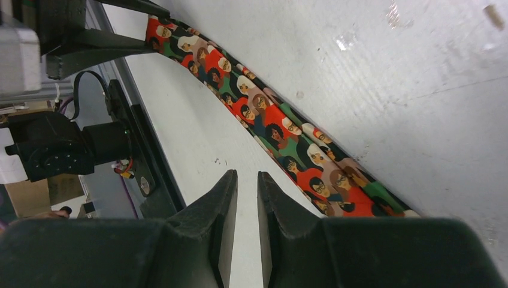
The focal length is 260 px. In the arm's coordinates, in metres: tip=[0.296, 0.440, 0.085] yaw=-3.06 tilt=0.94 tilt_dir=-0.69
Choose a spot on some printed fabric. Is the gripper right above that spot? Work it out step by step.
Printed fabric: pixel (333, 182)
Going straight down, the gripper lands at: (306, 152)
Error right in the picture ≈ 0.024 m
Error up in the picture ≈ -0.017 m
Picture right, in the arm's axes = (cos(yaw), sin(yaw)) = (cos(-3.06), sin(-3.06)) = (-0.997, -0.082)
Picture up, in the arm's axes = (-sin(yaw), cos(yaw)) = (0.082, -0.997)
Move = error right * picture right + error up * picture up = 0.024 * (-0.997, -0.082) + (-0.017) * (0.082, -0.997) = (-0.025, 0.015) m
Goal = tip + move = (0.296, 0.440) + (-0.025, 0.015) = (0.271, 0.455) m
Length of the move = sqrt((-0.025)^2 + 0.015^2) = 0.029 m
Lined up (within 0.02 m)? 0.029 >= 0.02, so no
